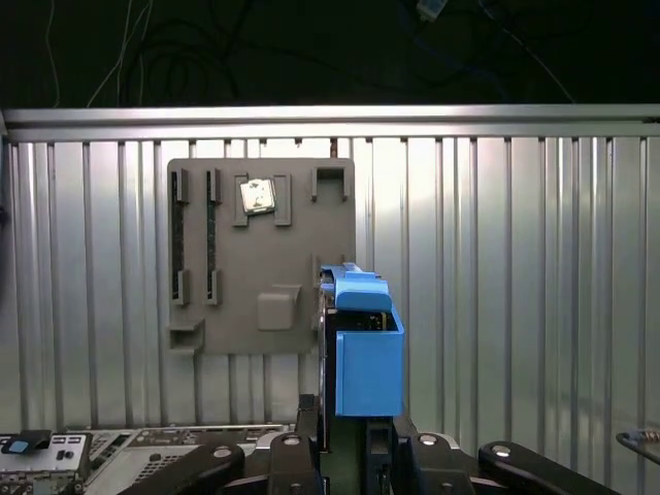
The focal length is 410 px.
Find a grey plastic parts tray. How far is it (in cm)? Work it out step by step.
Location: (243, 268)
Edges: (260, 159), (260, 353)
Size in the image = 353 - 159 = 194 px
Real size ~ 21.5 cm
Distance from the camera = focal length * real size / size in the image = 410 * 21.5 / 194 = 45.4 cm
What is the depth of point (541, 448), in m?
0.470
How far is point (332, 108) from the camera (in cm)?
45.5
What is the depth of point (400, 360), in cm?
11.5
